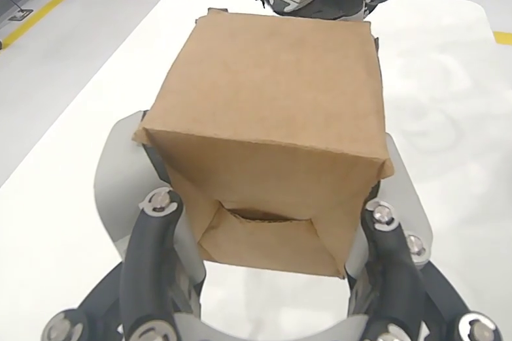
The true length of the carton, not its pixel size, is 11.1 cm.
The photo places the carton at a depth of 9.8 cm.
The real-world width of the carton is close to 7.9 cm.
